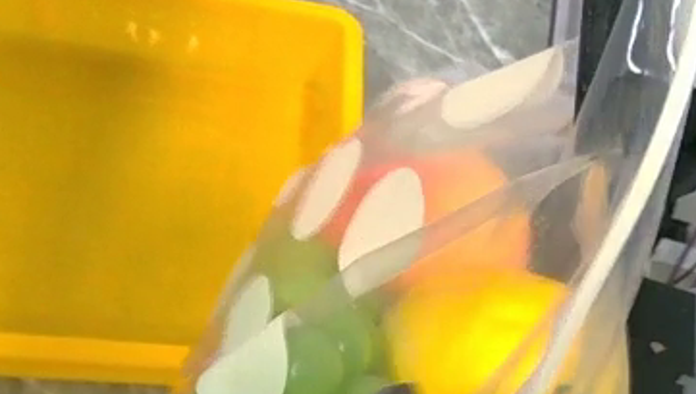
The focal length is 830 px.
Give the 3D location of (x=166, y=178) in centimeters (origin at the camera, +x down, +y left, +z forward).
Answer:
(-0.9, 10.5, 53.4)

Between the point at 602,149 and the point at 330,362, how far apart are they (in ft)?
0.219

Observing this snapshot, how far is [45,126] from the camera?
53.8cm

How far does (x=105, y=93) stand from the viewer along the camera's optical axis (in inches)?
21.99

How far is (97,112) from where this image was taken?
0.550 metres

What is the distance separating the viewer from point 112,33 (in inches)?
22.12

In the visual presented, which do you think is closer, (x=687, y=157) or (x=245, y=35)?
(x=687, y=157)

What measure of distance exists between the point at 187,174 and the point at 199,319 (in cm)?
9.7

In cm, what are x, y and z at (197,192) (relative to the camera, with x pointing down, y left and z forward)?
(-0.1, 8.7, 53.1)

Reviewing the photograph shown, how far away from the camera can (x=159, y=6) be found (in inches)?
21.37

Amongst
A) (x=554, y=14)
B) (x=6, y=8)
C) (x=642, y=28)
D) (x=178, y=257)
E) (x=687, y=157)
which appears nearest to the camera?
(x=642, y=28)

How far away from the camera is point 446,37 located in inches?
25.55

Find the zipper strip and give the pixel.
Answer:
(646, 151)

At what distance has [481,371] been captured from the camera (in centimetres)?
12.6

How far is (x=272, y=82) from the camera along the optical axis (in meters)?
0.583

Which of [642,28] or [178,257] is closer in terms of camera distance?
[642,28]

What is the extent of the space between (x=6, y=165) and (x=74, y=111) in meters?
0.052

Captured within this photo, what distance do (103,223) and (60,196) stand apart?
1.10 inches
